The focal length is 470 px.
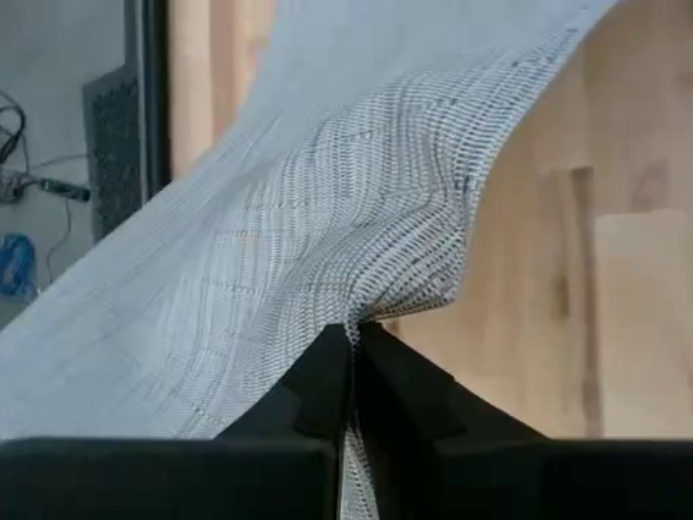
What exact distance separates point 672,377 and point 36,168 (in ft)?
7.067

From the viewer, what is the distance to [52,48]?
1.785m

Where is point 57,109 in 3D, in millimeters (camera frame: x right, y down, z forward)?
(-1154, -601, 1767)

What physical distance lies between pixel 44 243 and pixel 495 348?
1960mm

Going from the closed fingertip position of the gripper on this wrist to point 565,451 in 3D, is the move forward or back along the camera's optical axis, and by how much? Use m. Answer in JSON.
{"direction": "back", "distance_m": 0.075}

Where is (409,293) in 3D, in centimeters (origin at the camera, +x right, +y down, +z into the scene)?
(1.4, 0.8, 10.8)

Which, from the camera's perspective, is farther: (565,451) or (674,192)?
(674,192)

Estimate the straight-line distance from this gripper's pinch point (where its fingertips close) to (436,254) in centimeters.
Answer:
2.9

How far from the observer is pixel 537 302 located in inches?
12.41

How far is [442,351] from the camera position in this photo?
34.0 centimetres

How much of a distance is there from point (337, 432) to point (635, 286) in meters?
0.290

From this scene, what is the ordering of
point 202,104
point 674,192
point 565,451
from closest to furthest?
point 565,451 < point 674,192 < point 202,104

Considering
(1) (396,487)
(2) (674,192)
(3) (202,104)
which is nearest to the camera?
(1) (396,487)

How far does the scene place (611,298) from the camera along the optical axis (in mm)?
298

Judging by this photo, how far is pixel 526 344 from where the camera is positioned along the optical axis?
318mm

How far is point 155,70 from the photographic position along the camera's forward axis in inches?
17.51

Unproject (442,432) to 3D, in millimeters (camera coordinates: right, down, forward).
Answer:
(12, 22, 60)

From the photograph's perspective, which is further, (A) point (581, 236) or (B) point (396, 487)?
(A) point (581, 236)

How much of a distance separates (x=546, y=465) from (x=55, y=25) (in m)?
2.313

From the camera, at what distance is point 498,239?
326 millimetres

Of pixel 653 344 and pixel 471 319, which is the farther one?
pixel 471 319

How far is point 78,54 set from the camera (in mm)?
1721

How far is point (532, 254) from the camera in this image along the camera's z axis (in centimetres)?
31.7

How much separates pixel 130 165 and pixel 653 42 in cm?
72.8

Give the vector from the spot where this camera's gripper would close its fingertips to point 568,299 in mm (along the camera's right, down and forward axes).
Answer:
(139, 5, 198)

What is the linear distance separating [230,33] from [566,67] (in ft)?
0.930

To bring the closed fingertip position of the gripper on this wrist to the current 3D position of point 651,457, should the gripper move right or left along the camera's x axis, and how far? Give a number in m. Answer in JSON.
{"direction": "right", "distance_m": 0.021}
